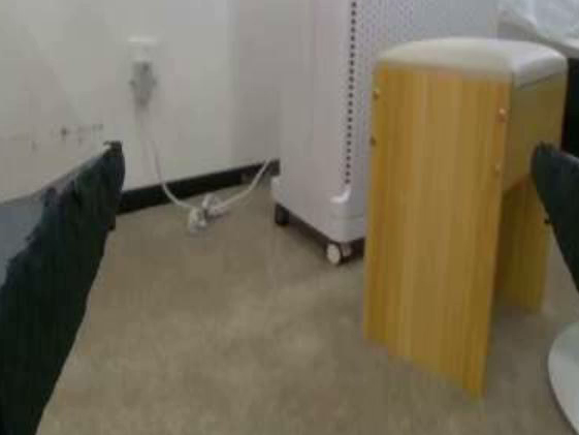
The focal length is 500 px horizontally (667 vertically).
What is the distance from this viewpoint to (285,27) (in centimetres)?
128.1

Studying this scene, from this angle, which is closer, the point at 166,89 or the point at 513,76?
the point at 513,76

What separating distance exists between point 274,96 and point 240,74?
0.489 ft

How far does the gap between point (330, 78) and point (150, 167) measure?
63.7cm

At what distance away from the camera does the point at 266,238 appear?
1366 millimetres

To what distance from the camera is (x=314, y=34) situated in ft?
3.888

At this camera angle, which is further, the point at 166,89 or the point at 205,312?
the point at 166,89

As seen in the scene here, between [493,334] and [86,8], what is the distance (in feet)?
3.832

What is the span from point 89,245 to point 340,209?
1.102 metres

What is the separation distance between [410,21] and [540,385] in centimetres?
65.8

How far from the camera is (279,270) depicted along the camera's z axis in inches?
48.00

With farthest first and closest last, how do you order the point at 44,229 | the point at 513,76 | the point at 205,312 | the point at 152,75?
the point at 152,75 > the point at 205,312 > the point at 513,76 > the point at 44,229

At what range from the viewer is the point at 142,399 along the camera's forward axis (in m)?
0.830

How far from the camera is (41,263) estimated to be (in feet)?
0.284

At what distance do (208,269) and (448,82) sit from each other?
663mm

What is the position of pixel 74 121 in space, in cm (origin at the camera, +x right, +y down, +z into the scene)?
(-58.6, -19.7, 135.2)

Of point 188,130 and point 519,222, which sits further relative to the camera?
point 188,130

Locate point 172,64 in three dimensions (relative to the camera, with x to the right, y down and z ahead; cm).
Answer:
(-35.2, -34.6, 148.7)

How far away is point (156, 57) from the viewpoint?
1450 mm

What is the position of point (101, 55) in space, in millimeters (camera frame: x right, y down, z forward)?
(-520, -337, 1361)

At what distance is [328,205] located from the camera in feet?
4.012

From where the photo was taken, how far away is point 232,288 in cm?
113.6

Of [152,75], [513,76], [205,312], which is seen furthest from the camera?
[152,75]
